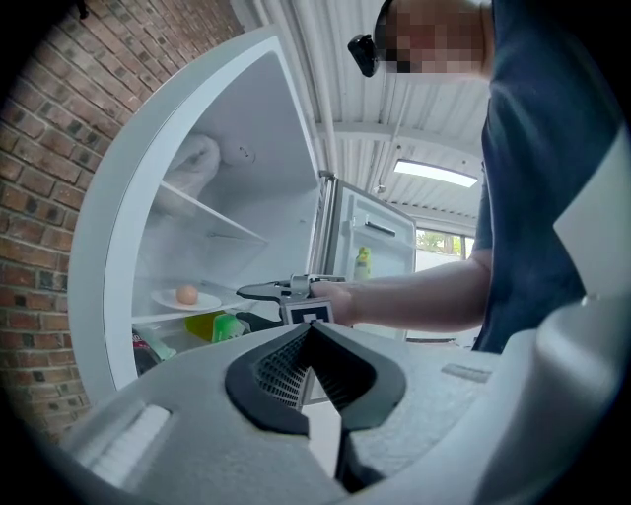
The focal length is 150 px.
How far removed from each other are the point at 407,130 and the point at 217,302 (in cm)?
231.6

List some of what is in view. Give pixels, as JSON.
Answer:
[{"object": "plate", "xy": [169, 301]}]

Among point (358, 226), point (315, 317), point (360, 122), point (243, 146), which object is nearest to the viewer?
point (315, 317)

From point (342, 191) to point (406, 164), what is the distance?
5.370 ft

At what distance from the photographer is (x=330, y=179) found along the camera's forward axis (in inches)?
20.11

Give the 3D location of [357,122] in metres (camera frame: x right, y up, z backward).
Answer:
(0.521, 1.585, -1.468)

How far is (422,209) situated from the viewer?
9.647 ft

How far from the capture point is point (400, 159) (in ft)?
4.860

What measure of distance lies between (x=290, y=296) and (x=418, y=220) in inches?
148.32

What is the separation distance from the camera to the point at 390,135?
1356 millimetres

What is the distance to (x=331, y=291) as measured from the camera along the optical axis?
19.7cm

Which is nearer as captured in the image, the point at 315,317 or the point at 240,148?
the point at 315,317

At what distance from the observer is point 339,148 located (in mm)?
1986

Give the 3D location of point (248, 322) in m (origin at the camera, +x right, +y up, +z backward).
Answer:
(-0.104, -0.112, -0.209)

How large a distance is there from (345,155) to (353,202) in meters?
2.132

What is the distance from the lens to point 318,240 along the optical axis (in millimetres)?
474

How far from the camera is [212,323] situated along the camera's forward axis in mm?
380

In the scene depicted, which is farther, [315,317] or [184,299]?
[184,299]
